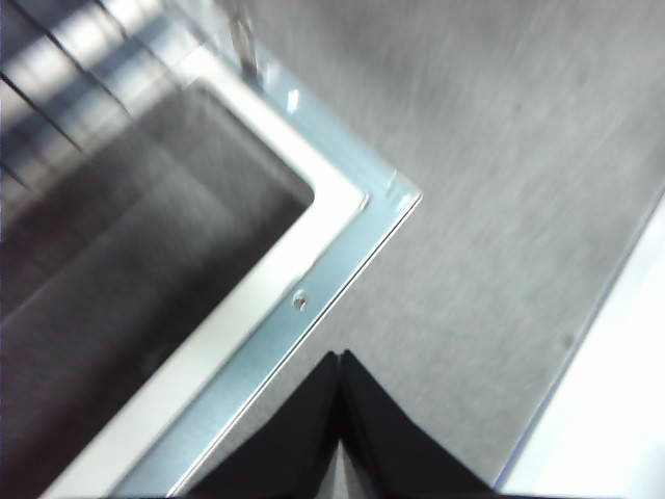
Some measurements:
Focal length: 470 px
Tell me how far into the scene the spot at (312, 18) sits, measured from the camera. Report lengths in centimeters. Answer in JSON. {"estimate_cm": 31.3}
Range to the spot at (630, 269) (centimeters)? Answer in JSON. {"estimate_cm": 34.6}
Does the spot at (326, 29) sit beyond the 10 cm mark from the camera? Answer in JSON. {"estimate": true}
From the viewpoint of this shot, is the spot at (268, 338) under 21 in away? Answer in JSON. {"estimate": true}
